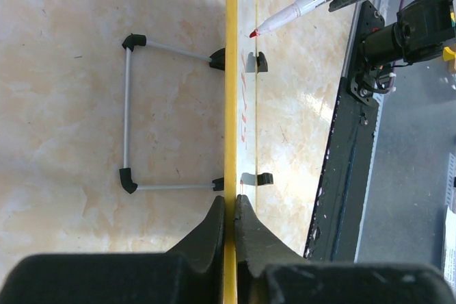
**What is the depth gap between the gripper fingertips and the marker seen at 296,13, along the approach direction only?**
About 108mm along the axis.

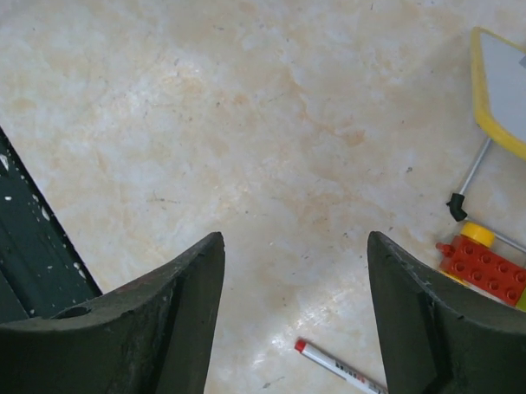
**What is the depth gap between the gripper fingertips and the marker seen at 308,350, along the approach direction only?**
About 24mm along the axis.

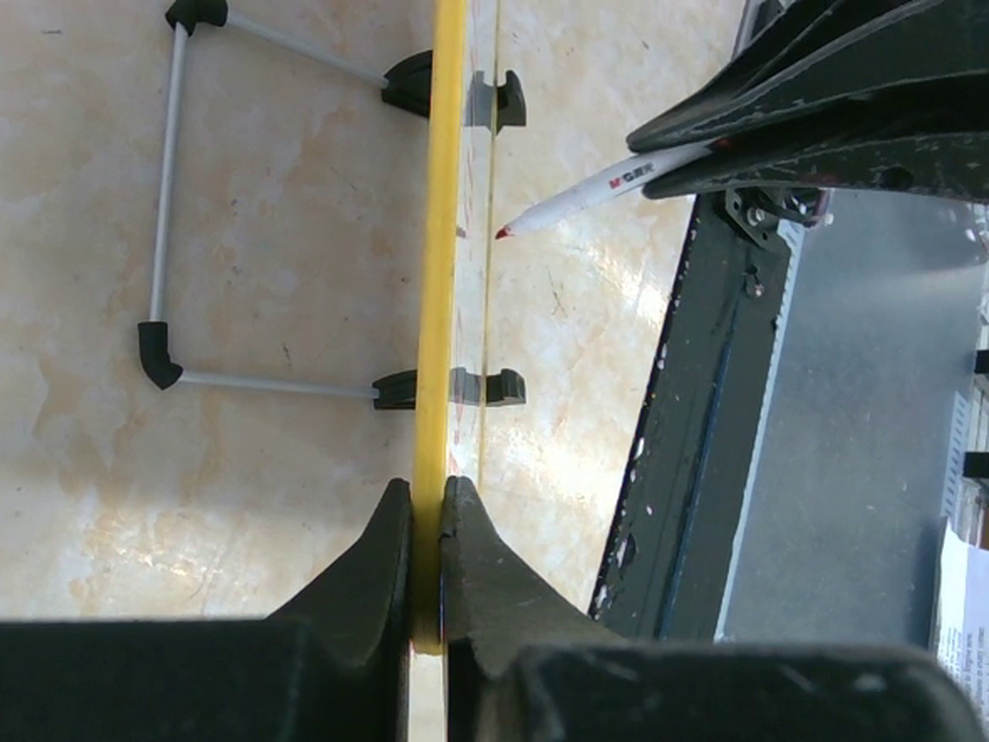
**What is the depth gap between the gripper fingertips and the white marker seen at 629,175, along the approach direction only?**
About 131mm along the axis.

